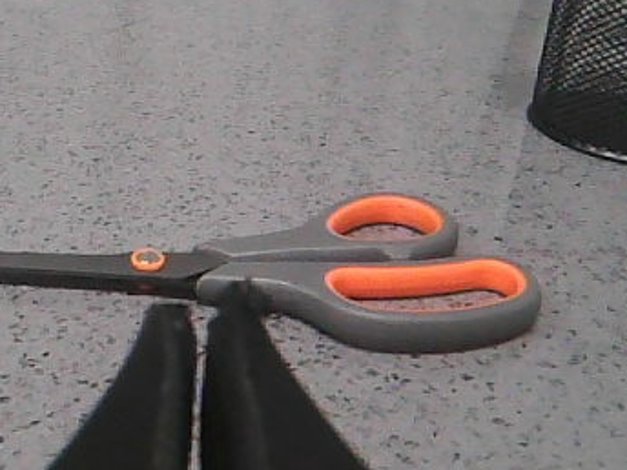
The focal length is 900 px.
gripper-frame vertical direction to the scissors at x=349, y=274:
down
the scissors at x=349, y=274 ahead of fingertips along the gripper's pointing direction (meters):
0.144
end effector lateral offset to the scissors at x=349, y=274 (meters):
right: 0.047
